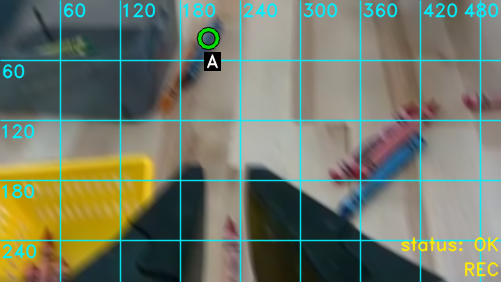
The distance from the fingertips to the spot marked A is 34.1 cm.
